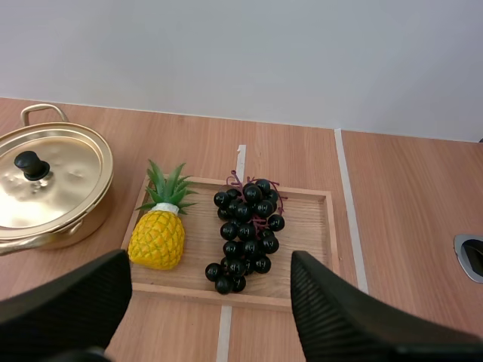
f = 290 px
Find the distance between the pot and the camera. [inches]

13.7

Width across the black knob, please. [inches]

0.9

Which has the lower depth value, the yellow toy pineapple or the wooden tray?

yellow toy pineapple

